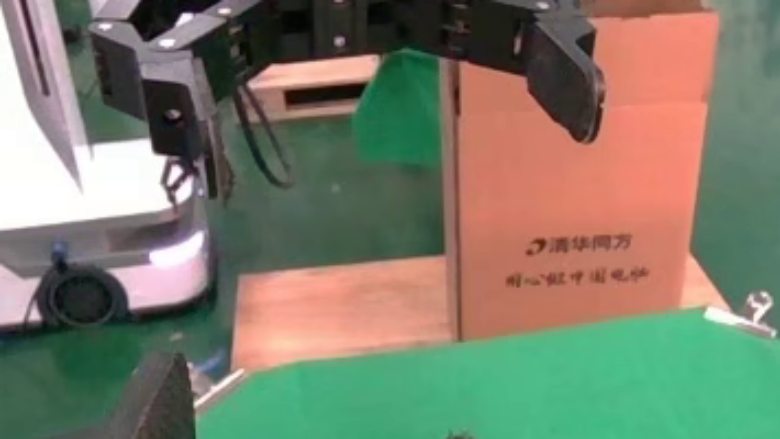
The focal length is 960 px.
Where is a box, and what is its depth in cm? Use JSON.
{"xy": [570, 214], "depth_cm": 149.3}
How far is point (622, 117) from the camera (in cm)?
140.4
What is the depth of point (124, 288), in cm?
209.6
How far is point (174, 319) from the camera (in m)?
2.141
